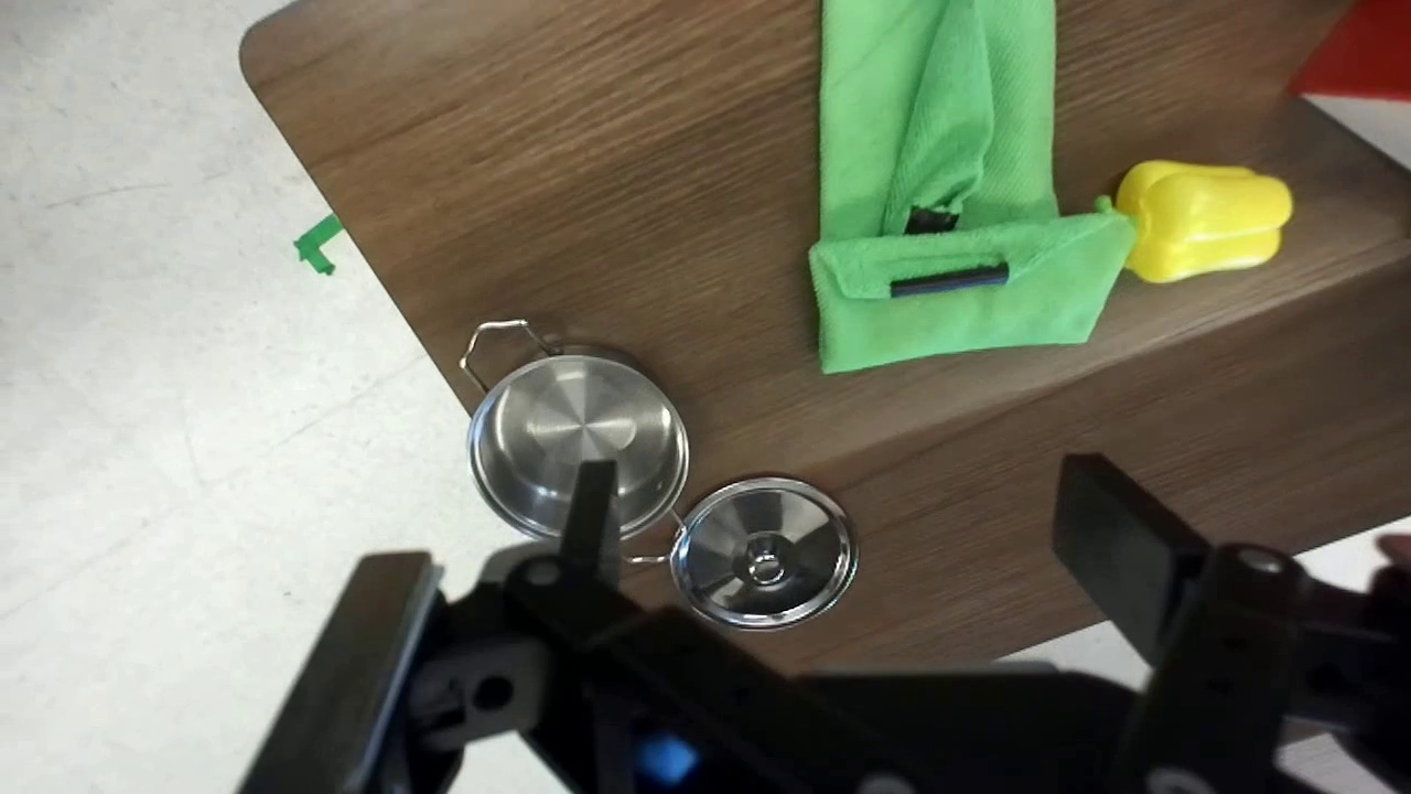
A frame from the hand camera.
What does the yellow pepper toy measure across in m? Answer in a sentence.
The physical width of the yellow pepper toy comes out to 0.056 metres.
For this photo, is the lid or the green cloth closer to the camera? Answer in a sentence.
Of the green cloth and the lid, the one nearer the lens is the green cloth.
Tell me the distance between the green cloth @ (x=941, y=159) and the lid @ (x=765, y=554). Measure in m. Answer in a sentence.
The straight-line distance between the green cloth and the lid is 0.217 metres.
